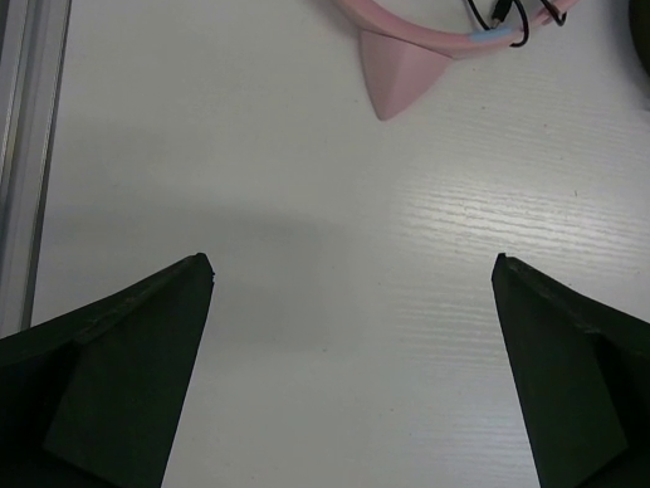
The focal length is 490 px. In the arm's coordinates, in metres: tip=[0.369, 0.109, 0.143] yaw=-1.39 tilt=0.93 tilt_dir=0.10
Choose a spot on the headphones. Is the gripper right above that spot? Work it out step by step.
Headphones: pixel (406, 54)
Where the gripper would land: (336, 250)
Error right in the image ≈ 0.037 m
Error up in the image ≈ 0.105 m
Image right, in the arm's axes = (cos(yaw), sin(yaw)) = (cos(-1.39), sin(-1.39)) = (0.180, -0.984)
Image up, in the arm's axes = (-sin(yaw), cos(yaw)) = (0.984, 0.180)
Move = error right · image right + error up · image up = 0.037 · (0.180, -0.984) + 0.105 · (0.984, 0.180) = (0.110, -0.018) m
Target = tip + move = (0.369, 0.109) + (0.110, -0.018) = (0.479, 0.091) m
Length of the move = √(0.110² + (-0.018)²) = 0.111 m
Lined up (within 0.02 m)? 0.111 ≥ 0.02, so no
